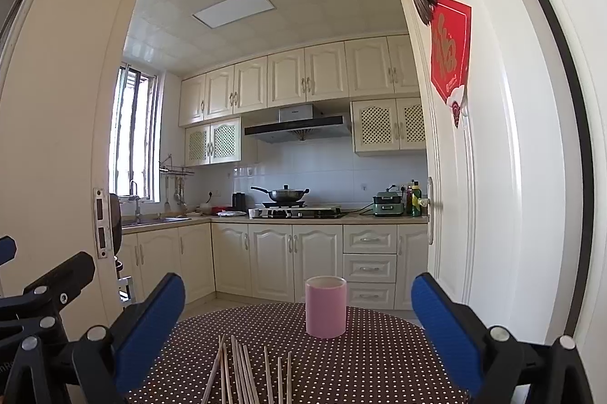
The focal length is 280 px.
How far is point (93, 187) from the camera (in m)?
0.438
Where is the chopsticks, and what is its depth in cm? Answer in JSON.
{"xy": [248, 389], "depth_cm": 30.3}
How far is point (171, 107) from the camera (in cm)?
264.4
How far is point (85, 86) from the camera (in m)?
0.397
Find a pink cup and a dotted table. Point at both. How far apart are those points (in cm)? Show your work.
Pink cup: at (326, 308), depth ≈ 47.7 cm
Dotted table: at (367, 398), depth ≈ 27.6 cm
Difference in the image plane ≈ 6.1 cm
Depth difference = 47.7 - 27.6 = 20.1 cm
Straight-line distance = √(difference in the image plane² + depth difference²) = √(6.1² + 20.1²) = 21.0 cm
